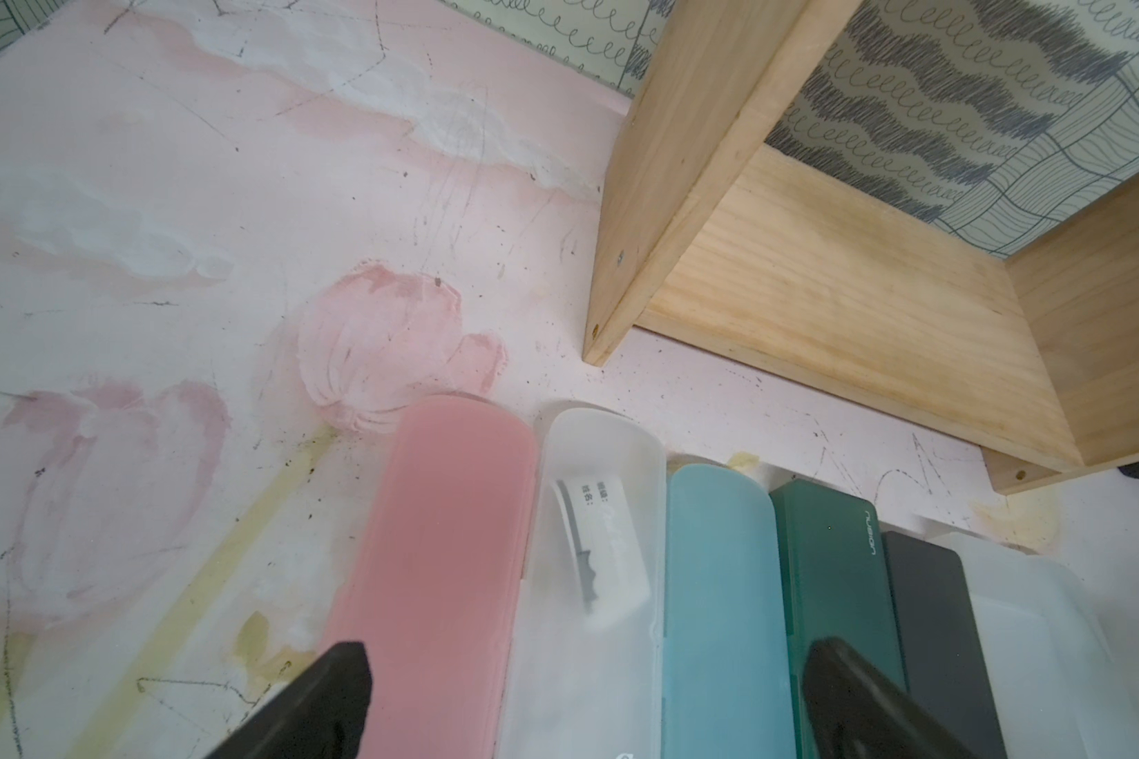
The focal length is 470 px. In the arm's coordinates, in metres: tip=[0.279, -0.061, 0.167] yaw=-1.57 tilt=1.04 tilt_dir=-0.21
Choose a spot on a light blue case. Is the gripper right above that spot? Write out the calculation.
Light blue case: pixel (727, 740)
Spot straight below the gripper: (484, 683)
Gap right in the image ≈ 0.121 m
Gap up in the image ≈ -0.023 m
Image right, in the arm's axes = (cos(yaw), sin(yaw)) = (cos(-1.57), sin(-1.57)) = (0.001, -1.000)
Image up, in the arm's axes = (-sin(yaw), cos(yaw)) = (1.000, 0.001)
Move = gap right · image right + gap up · image up = 0.121 · (0.001, -1.000) + (-0.023) · (1.000, 0.001) = (-0.023, -0.121) m
Target = tip + move = (0.279, -0.061) + (-0.023, -0.121) = (0.256, -0.182) m
Length of the move = √((-0.023)² + (-0.121)²) = 0.123 m
Lined up (within 0.02 m)? 0.123 ≥ 0.02, so no
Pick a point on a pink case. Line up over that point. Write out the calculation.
Pink case: pixel (427, 599)
Spot straight below the gripper: (484, 683)
Gap right in the image ≈ -0.030 m
Gap up in the image ≈ 0.030 m
Image right, in the arm's axes = (cos(yaw), sin(yaw)) = (cos(-1.57), sin(-1.57)) = (0.001, -1.000)
Image up, in the arm's axes = (-sin(yaw), cos(yaw)) = (1.000, 0.001)
Move = gap right · image right + gap up · image up = -0.030 · (0.001, -1.000) + 0.030 · (1.000, 0.001) = (0.030, 0.030) m
Target = tip + move = (0.279, -0.061) + (0.030, 0.030) = (0.309, -0.031) m
Length of the move = √(0.030² + 0.030²) = 0.042 m
Lined up before the move (within 0.02 m)? 0.042 ≥ 0.02, so no
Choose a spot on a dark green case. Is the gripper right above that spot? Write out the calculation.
Dark green case: pixel (833, 559)
Spot straight below the gripper: (484, 683)
Gap right in the image ≈ 0.205 m
Gap up in the image ≈ 0.062 m
Image right, in the arm's axes = (cos(yaw), sin(yaw)) = (cos(-1.57), sin(-1.57)) = (0.001, -1.000)
Image up, in the arm's axes = (-sin(yaw), cos(yaw)) = (1.000, 0.001)
Move = gap right · image right + gap up · image up = 0.205 · (0.001, -1.000) + 0.062 · (1.000, 0.001) = (0.062, -0.205) m
Target = tip + move = (0.279, -0.061) + (0.062, -0.205) = (0.341, -0.266) m
Length of the move = √(0.062² + (-0.205)²) = 0.214 m
Lined up (within 0.02 m)? 0.214 ≥ 0.02, so no
